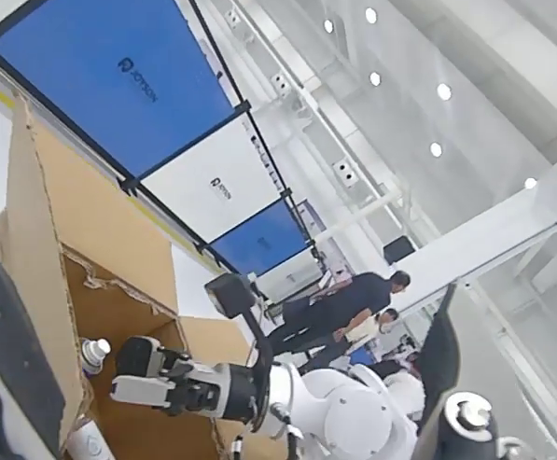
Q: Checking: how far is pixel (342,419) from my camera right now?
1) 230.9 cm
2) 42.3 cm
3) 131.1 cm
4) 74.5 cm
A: 2)
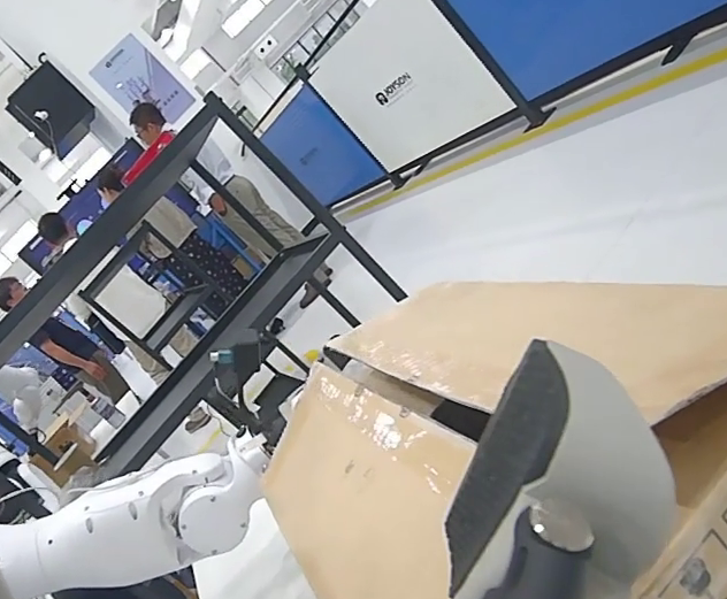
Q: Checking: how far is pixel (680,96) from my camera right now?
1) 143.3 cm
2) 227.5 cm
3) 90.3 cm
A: 2)
